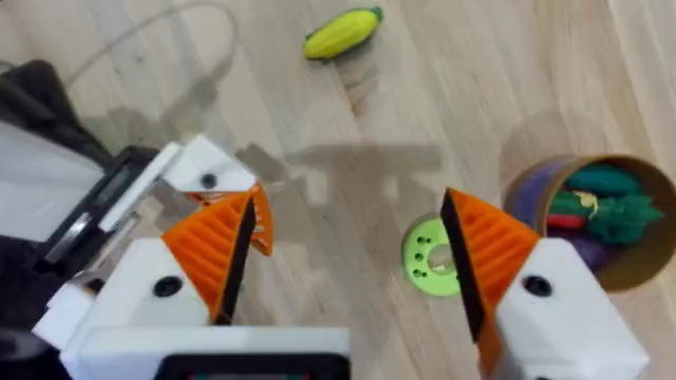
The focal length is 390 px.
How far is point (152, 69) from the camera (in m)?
0.427
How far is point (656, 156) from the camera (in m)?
0.469
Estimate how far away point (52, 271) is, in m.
0.250
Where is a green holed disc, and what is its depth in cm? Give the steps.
Position in the image: (426, 239)
Endpoints: (418, 221), (436, 294)
Apparent span = sqrt((436 - 418)^2 + (294 - 221)^2) = 75 px
Real span: about 8.6 cm
Depth = focal length * real span / apparent span = 390 * 8.6 / 75 = 44.7 cm
